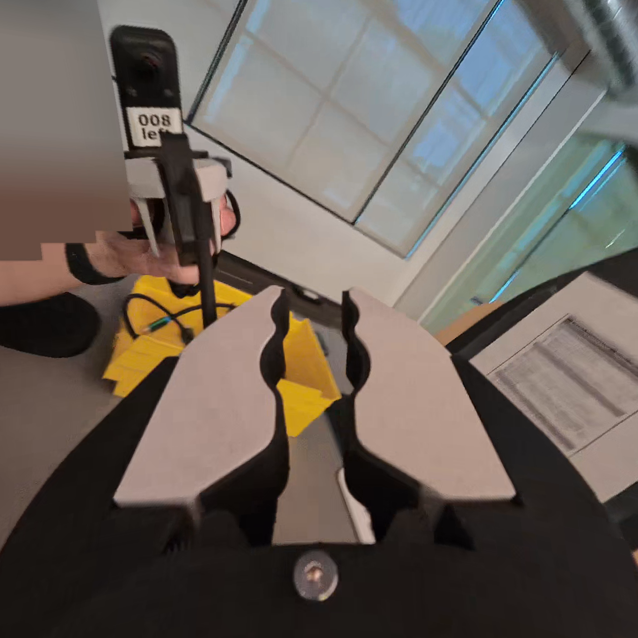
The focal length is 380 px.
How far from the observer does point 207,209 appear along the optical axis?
225 mm

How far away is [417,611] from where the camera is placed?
0.05 meters

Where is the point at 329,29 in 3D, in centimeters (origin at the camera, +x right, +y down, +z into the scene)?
(7.2, -199.7, 255.0)

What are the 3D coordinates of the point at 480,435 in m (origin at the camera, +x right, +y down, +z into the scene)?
(0.032, 0.023, 0.075)

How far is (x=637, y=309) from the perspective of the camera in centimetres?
41.2

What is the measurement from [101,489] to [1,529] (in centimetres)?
33.8

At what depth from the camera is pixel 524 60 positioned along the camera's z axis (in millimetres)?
3030

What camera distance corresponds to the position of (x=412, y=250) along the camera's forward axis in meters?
3.66

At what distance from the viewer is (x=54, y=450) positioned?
0.36m

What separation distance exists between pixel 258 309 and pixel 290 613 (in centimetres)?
7.8

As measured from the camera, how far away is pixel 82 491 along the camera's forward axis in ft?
0.21

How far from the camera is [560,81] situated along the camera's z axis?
3.13 meters

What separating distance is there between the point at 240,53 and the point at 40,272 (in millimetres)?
2739

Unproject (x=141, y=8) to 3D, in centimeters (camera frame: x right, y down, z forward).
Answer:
(-106.4, -186.3, 222.1)

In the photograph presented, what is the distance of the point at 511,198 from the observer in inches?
126.91
